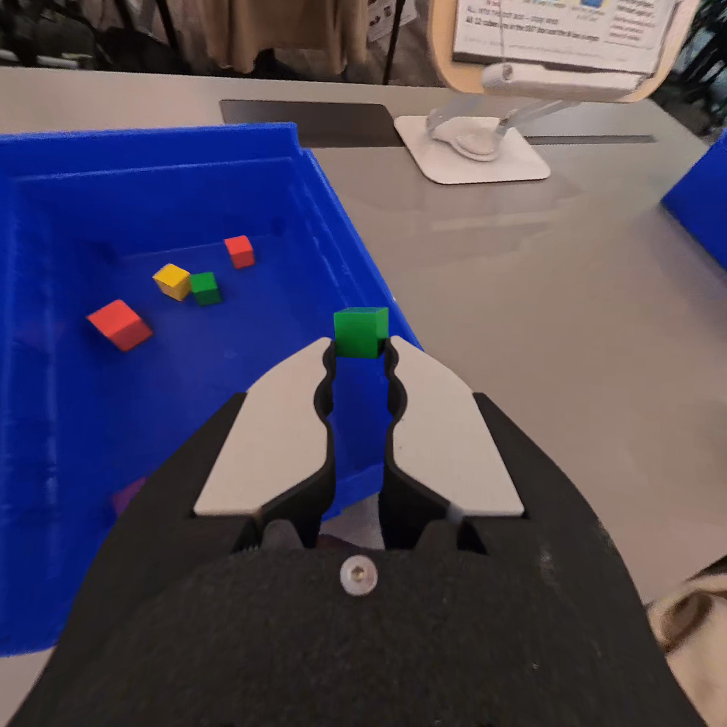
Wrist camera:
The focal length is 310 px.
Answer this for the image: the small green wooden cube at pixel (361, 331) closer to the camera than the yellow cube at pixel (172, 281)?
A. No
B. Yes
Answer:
B.
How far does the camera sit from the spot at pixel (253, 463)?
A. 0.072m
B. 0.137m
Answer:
A.
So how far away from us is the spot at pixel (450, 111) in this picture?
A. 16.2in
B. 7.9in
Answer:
A.
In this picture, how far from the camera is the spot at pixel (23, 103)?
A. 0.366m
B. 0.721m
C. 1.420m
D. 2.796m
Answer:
A.
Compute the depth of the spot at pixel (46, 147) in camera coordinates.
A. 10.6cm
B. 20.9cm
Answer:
B.
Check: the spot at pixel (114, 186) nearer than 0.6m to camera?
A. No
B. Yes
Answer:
B.
